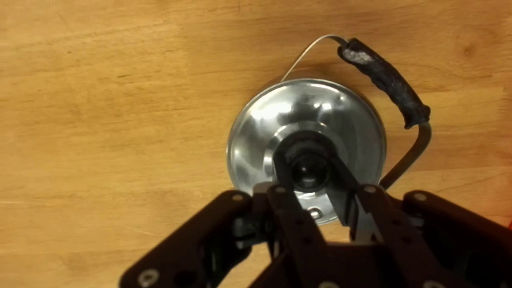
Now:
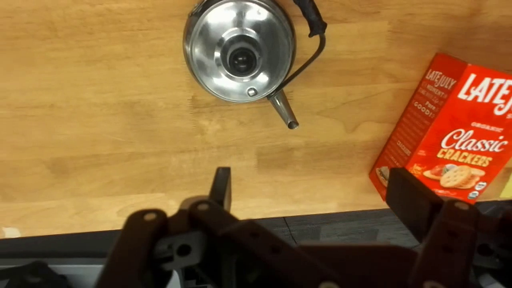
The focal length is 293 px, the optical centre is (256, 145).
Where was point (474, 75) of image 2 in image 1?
out of view
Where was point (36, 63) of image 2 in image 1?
[56, 150]
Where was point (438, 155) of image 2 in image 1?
out of view
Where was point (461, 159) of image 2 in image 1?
out of view
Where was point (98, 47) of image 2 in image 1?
[126, 130]
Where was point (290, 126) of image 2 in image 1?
hidden
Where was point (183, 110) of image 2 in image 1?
hidden
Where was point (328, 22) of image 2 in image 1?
[417, 91]
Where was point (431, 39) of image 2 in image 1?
out of view
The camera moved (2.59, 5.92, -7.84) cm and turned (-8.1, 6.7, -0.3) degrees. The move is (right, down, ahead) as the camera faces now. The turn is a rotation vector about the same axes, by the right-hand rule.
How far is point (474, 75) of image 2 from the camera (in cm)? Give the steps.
Same point in image 1: out of view, so can't triangulate
Estimated depth ≈ 31.6 cm
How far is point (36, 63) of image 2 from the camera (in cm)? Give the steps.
Same point in image 1: (56, 150)
Lens distortion: small
With the camera's turn undone = (56, 150) rotated by (8.1, -6.7, 0.3) degrees = (-1, 106)
Parallax in y = 106 − 63 = 43 px
Pixels from centre = 106 − 145 = -39 px
Depth = (focal length × move down − pixels from centre × move ahead) / parallax = (293 × 5.92 − (-39) × (-7.84)) / 43 = (1734.56 − 305.76) / 43 = 1428.8 / 43 = 33.2 cm
